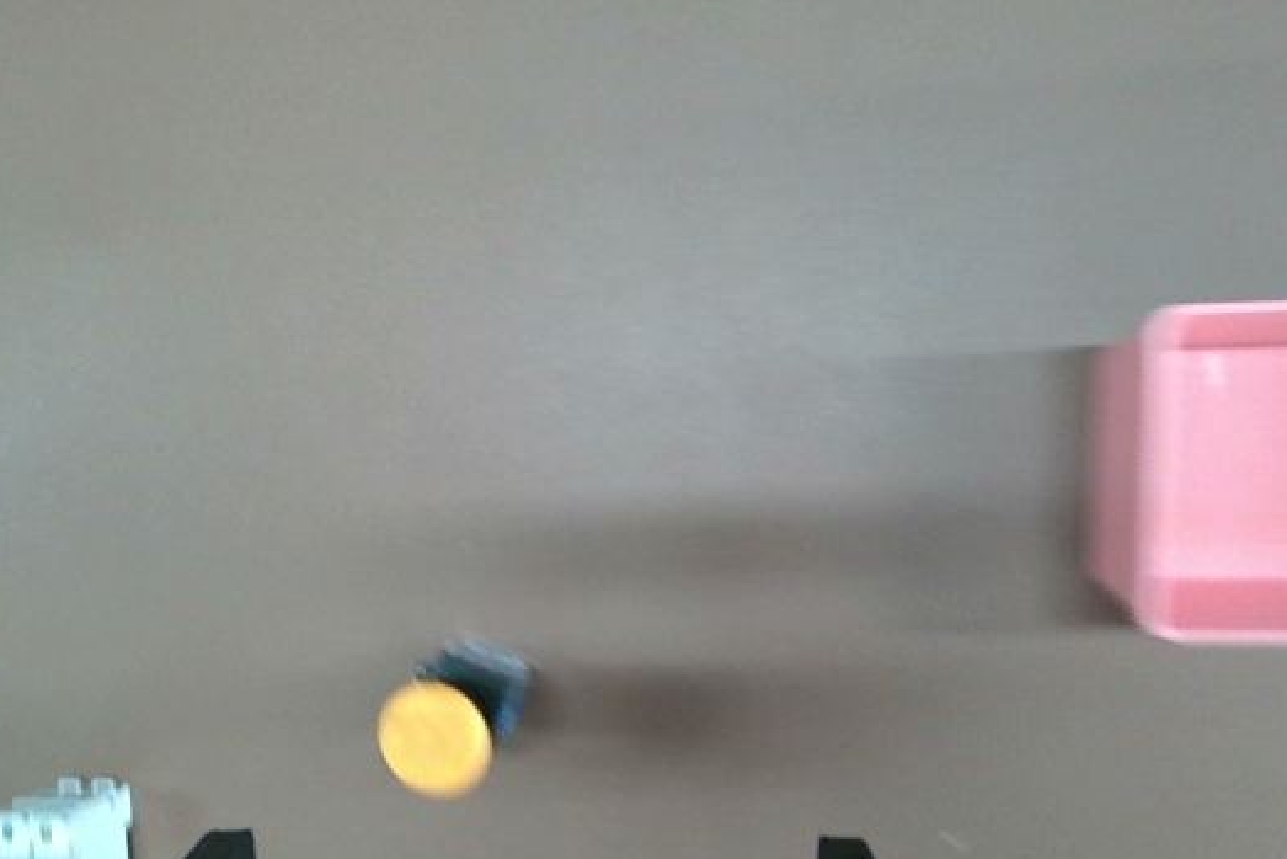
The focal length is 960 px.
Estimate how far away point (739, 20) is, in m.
0.37
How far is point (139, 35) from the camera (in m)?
0.40
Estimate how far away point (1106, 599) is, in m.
0.38
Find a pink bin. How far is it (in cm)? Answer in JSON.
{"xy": [1239, 488], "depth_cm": 36.3}
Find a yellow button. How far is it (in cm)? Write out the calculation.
Pixel: (436, 744)
Edge pixels: (377, 739), (490, 739)
Span in the image = 490 − 377 = 113 px
True span ≈ 4.0 cm
Depth = focal length × true span ÷ span in the image = 960 × 4.0 ÷ 113 = 34.0 cm
